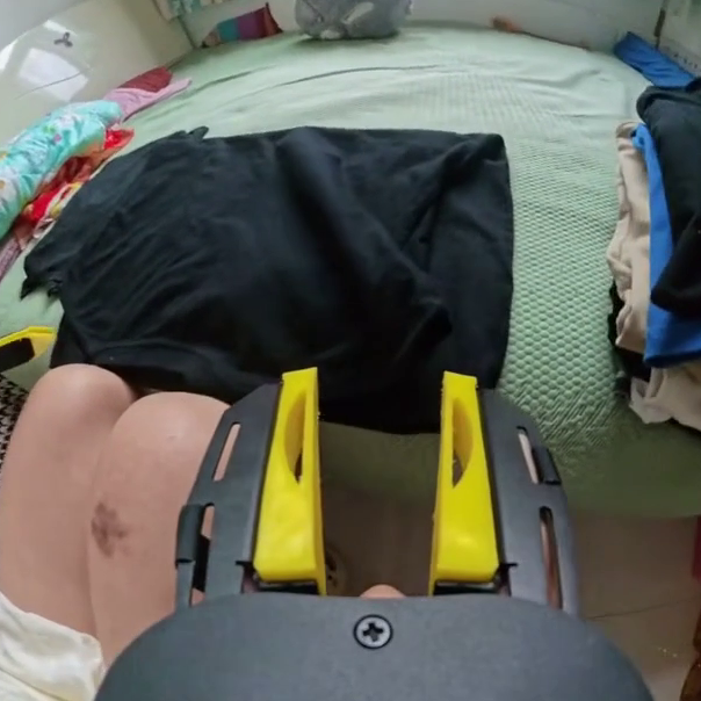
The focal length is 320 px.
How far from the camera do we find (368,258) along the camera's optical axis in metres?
0.24

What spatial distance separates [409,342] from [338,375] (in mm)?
56

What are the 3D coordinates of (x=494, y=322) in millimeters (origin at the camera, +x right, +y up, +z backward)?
(104, 22, -221)

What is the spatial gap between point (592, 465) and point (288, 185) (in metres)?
0.39

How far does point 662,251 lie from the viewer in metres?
0.13

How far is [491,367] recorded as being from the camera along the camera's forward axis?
20.8cm

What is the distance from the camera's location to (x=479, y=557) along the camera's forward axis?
5.5 centimetres

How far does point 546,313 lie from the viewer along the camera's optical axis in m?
0.22

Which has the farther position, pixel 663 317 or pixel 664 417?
pixel 664 417

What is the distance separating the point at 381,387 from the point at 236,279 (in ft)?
0.54

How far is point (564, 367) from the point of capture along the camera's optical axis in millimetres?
202

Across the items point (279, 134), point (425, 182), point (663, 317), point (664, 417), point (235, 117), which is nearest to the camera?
point (663, 317)

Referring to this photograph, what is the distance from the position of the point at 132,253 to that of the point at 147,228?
40mm

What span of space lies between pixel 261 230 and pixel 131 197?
0.925 ft

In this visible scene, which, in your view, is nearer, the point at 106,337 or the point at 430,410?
the point at 430,410

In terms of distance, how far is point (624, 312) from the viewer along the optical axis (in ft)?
0.49

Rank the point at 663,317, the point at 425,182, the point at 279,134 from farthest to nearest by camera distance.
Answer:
the point at 279,134, the point at 425,182, the point at 663,317

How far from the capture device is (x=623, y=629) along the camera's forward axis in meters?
0.36

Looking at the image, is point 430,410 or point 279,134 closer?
point 430,410

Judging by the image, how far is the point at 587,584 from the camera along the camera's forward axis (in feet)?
1.42

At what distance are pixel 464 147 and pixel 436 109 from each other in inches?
7.04

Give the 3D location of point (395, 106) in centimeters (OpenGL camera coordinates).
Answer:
(5.9, 38.2, -42.6)

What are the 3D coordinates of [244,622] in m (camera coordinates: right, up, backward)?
(-0.019, -0.045, -0.041)
